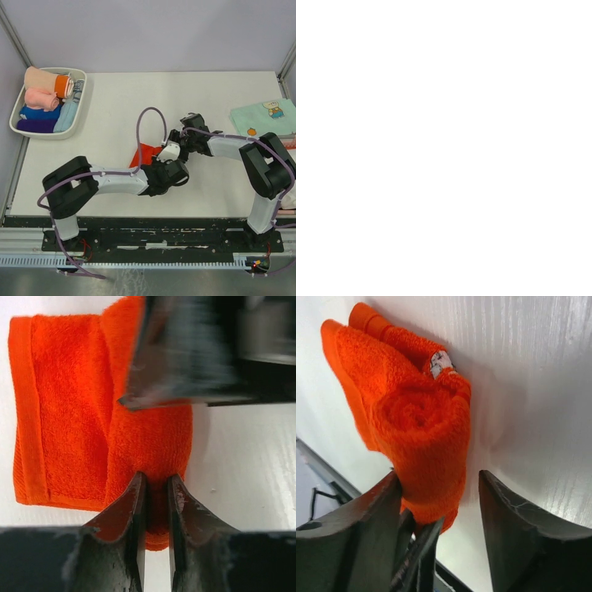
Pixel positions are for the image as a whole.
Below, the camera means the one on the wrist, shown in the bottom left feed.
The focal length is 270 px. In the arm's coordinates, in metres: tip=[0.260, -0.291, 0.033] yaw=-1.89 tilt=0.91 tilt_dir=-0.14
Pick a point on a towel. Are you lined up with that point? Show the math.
Towel: at (74, 420)
Going straight down, the gripper lands at: (157, 478)
Offset right in the image ≈ -0.056 m
Offset up in the image ≈ 0.035 m
Image right, in the arm's axes = (cos(yaw), sin(yaw)) = (cos(-1.89), sin(-1.89)) = (-0.314, -0.949)
Image up, in the arm's axes = (-sin(yaw), cos(yaw)) = (0.949, -0.314)
Move = offset right × image right + offset up × image up = -0.056 × (-0.314, -0.949) + 0.035 × (0.949, -0.314) = (0.051, 0.042) m
Target = tip + move = (0.260, -0.291) + (0.051, 0.042) = (0.311, -0.249) m
Length of the move = √(0.051² + 0.042²) = 0.066 m
Lined up (within 0.02 m)? 0.066 ≥ 0.02, so no
